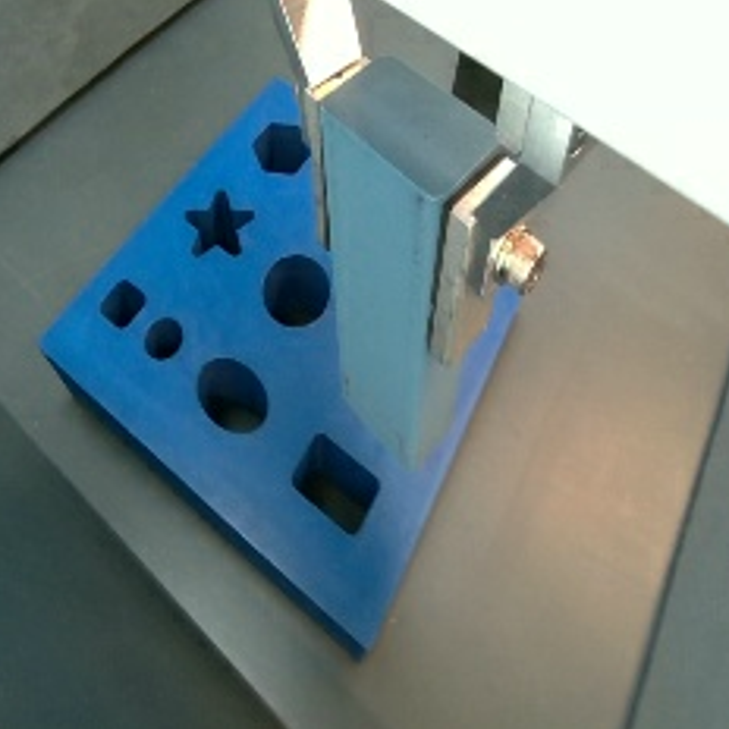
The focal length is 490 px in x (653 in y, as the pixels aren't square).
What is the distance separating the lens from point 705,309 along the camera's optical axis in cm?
40.2

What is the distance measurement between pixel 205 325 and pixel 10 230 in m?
0.20

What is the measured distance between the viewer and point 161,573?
0.29 m

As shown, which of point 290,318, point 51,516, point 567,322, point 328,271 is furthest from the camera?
point 567,322

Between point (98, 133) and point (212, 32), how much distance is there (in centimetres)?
13.9

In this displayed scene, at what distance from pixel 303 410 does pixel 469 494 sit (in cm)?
12.1

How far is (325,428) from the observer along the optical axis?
0.28 m

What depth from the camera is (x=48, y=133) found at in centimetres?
41.6

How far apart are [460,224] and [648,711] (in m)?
0.28

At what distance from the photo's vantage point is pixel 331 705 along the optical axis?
27.0 cm

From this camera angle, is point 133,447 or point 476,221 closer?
point 476,221

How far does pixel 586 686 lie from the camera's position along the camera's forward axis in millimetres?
285

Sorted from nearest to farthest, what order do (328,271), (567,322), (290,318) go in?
(328,271), (290,318), (567,322)

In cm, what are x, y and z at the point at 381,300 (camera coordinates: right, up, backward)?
(0.5, 1.4, -14.1)

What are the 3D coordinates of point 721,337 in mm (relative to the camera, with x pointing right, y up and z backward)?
(287, 16, -392)

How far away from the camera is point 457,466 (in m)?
0.33

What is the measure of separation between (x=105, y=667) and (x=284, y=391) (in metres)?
0.13

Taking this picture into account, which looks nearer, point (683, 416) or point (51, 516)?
point (51, 516)

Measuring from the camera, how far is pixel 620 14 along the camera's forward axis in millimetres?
68

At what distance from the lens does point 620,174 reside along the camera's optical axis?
456mm

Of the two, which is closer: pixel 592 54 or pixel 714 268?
pixel 592 54

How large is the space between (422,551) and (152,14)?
442 millimetres

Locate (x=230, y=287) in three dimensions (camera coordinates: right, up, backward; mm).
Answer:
(-84, 36, -310)
